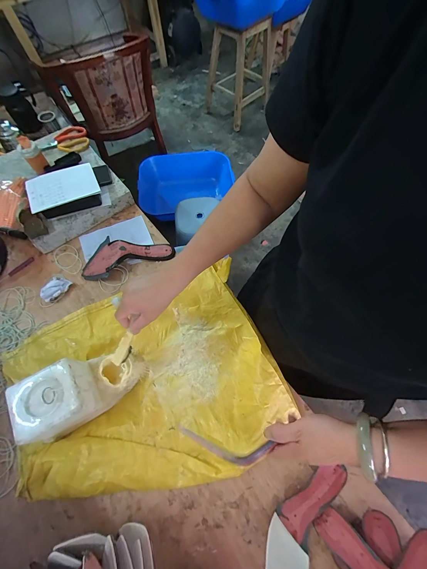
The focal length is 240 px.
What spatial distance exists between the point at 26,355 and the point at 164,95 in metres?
2.45

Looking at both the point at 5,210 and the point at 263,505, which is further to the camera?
the point at 5,210

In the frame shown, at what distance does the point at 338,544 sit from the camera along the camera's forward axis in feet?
1.32

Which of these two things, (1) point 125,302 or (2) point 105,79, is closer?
(1) point 125,302

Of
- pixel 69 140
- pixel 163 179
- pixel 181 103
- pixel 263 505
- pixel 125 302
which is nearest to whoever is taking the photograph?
pixel 125 302

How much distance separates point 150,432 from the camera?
48.7 cm

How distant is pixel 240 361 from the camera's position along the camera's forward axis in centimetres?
53.6

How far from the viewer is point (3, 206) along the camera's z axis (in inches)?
24.06

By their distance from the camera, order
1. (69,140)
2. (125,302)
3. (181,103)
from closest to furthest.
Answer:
(125,302), (69,140), (181,103)

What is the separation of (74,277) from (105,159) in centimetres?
163.7

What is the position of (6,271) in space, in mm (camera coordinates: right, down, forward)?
(-572, -35, 665)

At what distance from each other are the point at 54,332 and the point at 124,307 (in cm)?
28.2

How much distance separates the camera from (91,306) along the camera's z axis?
0.59 m

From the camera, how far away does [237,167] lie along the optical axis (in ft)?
5.95

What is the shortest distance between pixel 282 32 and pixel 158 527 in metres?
2.91

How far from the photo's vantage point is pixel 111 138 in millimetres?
1593

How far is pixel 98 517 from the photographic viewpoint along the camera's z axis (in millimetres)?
451

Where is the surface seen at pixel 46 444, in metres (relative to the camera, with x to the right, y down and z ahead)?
(-0.322, 0.309, 0.463)

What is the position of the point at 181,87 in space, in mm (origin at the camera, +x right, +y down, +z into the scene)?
(-282, -1750, 2135)

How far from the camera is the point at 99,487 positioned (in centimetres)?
44.0

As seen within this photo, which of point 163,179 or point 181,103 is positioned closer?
point 163,179

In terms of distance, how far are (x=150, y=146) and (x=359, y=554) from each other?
8.068 feet

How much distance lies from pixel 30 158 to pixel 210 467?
0.92 meters
